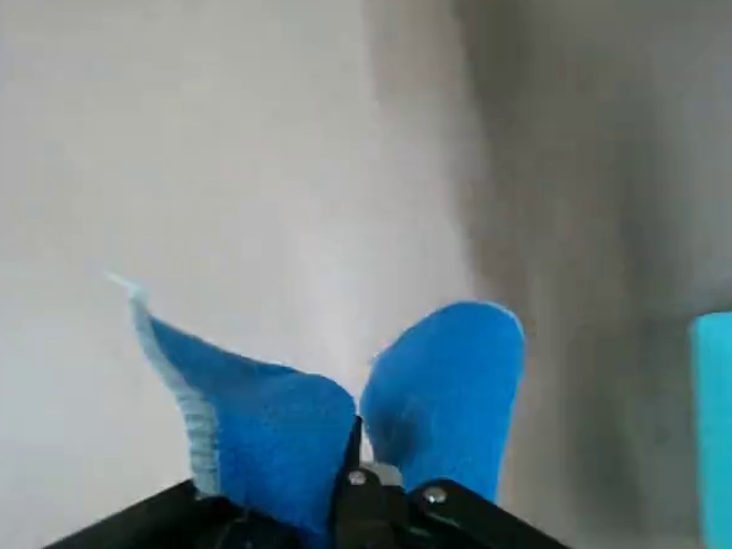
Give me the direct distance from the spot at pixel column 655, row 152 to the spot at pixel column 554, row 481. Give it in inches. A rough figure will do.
approx. 12 in
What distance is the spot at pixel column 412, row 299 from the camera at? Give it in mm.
approx. 430 mm
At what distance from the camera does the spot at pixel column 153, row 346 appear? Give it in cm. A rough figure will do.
approx. 13 cm
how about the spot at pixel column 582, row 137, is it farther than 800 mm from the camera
no
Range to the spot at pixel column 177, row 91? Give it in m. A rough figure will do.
approx. 0.43 m
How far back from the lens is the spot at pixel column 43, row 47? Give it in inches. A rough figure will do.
approx. 18 in
